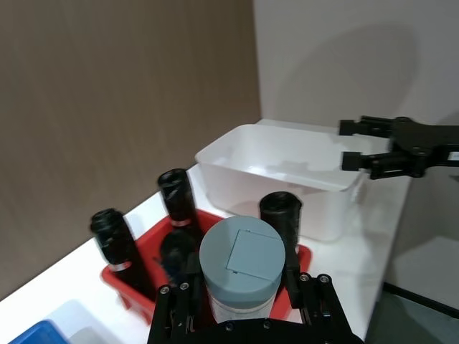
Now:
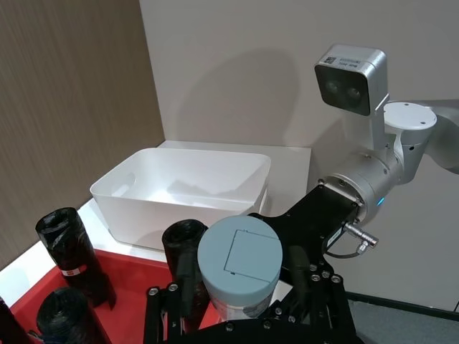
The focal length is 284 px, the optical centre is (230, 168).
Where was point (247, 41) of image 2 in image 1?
[360, 17]
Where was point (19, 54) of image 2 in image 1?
[151, 36]
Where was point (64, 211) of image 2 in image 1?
[178, 171]
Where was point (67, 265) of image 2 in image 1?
[176, 216]
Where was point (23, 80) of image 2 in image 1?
[151, 58]
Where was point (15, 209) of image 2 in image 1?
[138, 166]
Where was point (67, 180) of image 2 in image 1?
[177, 147]
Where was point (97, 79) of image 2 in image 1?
[207, 57]
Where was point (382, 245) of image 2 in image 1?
out of view
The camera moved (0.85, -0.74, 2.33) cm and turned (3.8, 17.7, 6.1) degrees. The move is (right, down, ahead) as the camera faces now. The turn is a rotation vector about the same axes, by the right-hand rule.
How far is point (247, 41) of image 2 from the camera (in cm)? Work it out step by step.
Same point in image 1: (360, 17)
Lens distortion: small
Corrected for the turn = (360, 17) rotated by (-3.8, -17.7, -6.1) degrees = (249, 44)
Shift in y = 44 - 41 = 3 px, too small to triangulate
Estimated depth ≈ 73.6 cm
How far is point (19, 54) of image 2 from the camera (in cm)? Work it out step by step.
Same point in image 1: (151, 36)
Lens distortion: small
Corrected for the turn = (151, 36) rotated by (-3.8, -17.7, -6.1) degrees = (33, 55)
Shift in x = 33 - 19 = 14 px
Pixels from centre = 33 - 230 = -197 px
Depth = (focal length × move right - pixels from centre × move ahead) / shift = (284 × 0.85 - (-197) × 2.33) / 14 = (241.4 - (-459.01)) / 14 = 700.41 / 14 = 50.0 cm
